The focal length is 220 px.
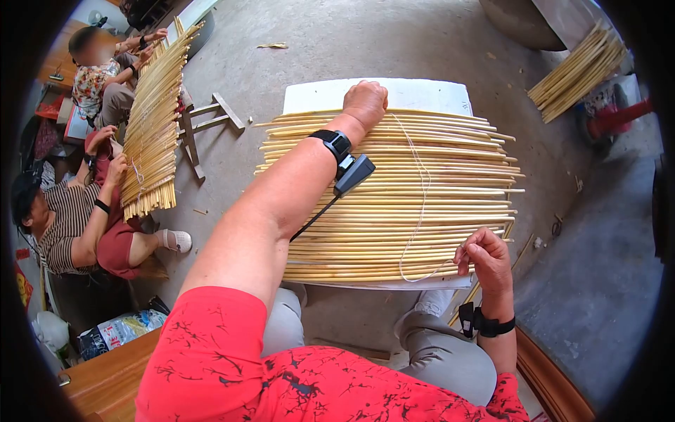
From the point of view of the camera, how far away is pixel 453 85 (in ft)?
1.186

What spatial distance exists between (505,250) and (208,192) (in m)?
0.916

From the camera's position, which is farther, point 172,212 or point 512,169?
point 172,212

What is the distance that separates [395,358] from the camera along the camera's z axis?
2.049ft

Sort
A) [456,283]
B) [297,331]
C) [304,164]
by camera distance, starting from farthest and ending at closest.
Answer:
[456,283] → [297,331] → [304,164]

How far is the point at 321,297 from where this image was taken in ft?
2.152

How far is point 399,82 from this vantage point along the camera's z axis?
0.379 meters

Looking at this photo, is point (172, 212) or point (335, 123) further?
point (172, 212)

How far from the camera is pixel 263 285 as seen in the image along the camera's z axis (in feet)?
0.582

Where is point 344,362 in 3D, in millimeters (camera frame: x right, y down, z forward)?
(6, 171, 197)

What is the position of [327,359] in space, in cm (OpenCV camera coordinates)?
(-1.3, 16.9, 19.9)

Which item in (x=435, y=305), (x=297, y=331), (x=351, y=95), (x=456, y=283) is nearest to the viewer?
(x=297, y=331)

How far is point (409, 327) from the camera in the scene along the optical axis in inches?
19.20

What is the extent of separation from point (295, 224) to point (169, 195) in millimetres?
433

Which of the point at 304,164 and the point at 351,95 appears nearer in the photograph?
the point at 304,164

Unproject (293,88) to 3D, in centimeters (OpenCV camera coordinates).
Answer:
(-10.4, -27.1, 42.7)

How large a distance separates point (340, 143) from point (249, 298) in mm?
218

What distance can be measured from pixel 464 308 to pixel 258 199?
38.7cm

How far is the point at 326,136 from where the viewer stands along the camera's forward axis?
0.282m

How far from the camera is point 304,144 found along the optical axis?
0.270 metres

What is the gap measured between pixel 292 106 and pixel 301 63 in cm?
40.3

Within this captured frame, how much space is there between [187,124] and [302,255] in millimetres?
579

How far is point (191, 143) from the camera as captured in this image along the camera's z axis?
61.3 centimetres
